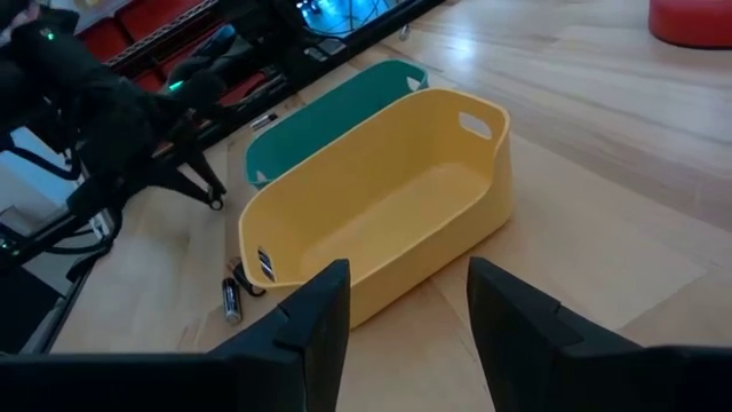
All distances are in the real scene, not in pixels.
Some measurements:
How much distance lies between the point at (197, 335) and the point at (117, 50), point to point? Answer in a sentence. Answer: The distance from the point at (197, 335) to the point at (117, 50) is 245.8 cm.
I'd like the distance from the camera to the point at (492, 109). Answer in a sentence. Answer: The distance between the lens and the point at (492, 109) is 19.4 cm.
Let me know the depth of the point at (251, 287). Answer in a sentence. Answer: The distance from the camera to the point at (251, 287) is 27.1 cm.
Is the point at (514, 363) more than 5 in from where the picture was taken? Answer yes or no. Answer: No.
